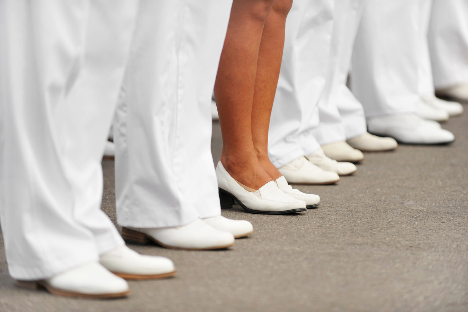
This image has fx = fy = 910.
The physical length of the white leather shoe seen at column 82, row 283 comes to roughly 0.9 feet.
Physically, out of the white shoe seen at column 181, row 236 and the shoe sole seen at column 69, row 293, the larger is the white shoe.
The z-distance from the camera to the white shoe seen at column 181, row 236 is 8.1 feet.
